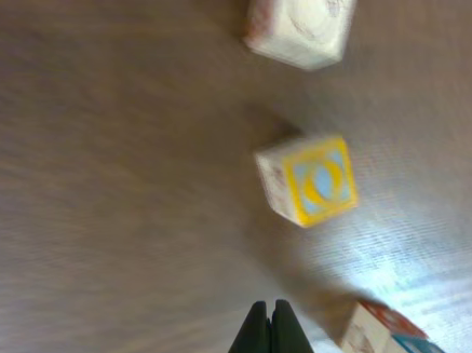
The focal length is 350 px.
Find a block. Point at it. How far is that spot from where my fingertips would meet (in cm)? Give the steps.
Where the fingertips would meet: at (270, 319), depth: about 9.5 cm
Block: at (306, 171), depth: about 14.3 cm
Ahead = object depth - fingertip depth = 14.3 - 9.5 = 4.8 cm
Right of the fingertips: about 1.4 cm
Down from the fingertips: about -4.3 cm
Total distance = sqrt(ahead^2 + right^2 + down^2) = sqrt(4.8^2 + 1.4^2 + (-4.3)^2) = 6.6 cm
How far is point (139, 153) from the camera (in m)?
0.148
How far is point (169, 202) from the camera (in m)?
0.155
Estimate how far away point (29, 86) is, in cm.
13.0
